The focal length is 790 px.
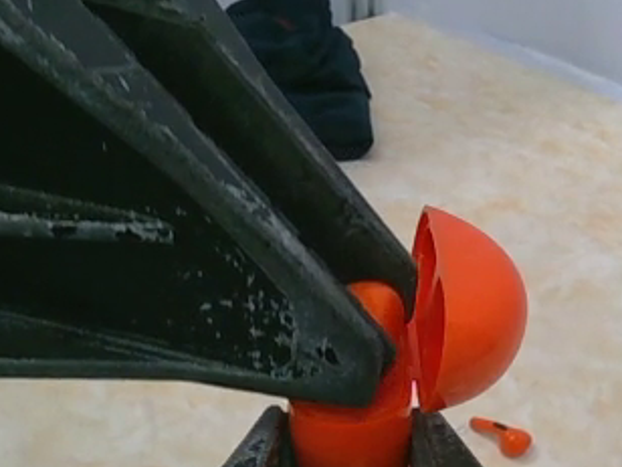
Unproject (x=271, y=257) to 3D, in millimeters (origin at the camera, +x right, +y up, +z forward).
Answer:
(-5, -3, 106)

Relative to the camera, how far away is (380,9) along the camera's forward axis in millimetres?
959

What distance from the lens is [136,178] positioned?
4.15 inches

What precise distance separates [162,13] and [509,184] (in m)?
0.498

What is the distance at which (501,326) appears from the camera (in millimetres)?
119

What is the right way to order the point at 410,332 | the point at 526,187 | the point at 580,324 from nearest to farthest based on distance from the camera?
the point at 410,332 < the point at 580,324 < the point at 526,187

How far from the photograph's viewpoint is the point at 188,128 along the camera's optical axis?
10.4cm

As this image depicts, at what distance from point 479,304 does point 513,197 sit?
0.470 m

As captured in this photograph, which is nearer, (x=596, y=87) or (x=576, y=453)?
(x=576, y=453)

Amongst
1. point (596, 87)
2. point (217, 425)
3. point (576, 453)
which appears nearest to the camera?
point (576, 453)

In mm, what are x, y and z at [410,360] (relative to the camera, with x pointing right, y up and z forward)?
(16, -20, 125)

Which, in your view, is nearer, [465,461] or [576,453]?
[465,461]

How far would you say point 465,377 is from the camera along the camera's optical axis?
0.116 meters

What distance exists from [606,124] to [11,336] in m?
0.636

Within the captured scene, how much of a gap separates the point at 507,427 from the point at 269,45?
38.4cm

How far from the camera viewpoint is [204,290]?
0.364 feet

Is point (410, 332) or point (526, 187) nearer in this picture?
point (410, 332)

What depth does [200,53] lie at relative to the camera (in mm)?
118

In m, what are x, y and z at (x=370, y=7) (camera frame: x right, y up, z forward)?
(0.072, 0.262, 0.953)

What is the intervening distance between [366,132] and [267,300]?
51.6cm

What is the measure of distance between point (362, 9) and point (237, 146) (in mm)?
870

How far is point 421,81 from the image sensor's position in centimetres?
75.3

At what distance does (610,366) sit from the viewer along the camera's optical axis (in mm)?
418
